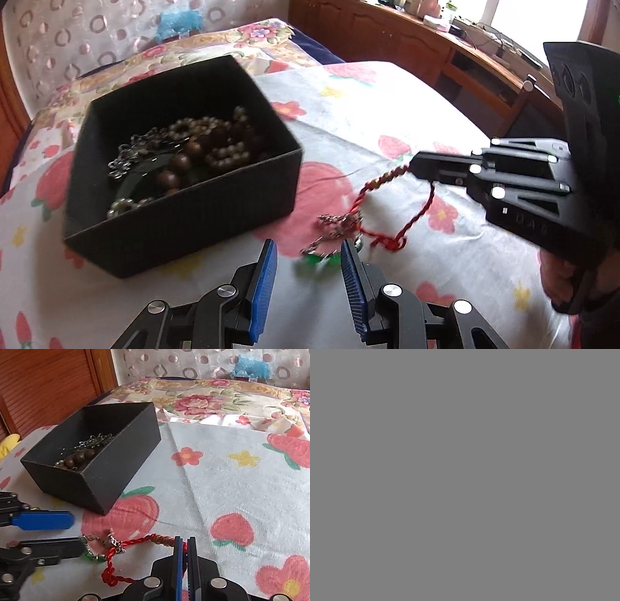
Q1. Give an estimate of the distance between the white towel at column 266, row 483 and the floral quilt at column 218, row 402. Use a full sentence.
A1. The Euclidean distance from the white towel at column 266, row 483 to the floral quilt at column 218, row 402 measures 92.1 cm.

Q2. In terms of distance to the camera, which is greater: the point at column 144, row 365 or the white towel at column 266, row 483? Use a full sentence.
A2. Of the point at column 144, row 365 and the white towel at column 266, row 483, the camera is farther from the point at column 144, row 365.

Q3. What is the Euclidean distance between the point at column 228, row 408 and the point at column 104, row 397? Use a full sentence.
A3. The straight-line distance between the point at column 228, row 408 and the point at column 104, row 397 is 79.0 cm.

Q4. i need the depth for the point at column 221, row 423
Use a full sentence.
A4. The distance from the camera to the point at column 221, row 423 is 77.8 cm.

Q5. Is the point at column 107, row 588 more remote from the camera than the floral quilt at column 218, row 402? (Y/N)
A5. N

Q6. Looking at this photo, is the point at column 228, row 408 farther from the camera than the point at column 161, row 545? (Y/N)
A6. Y

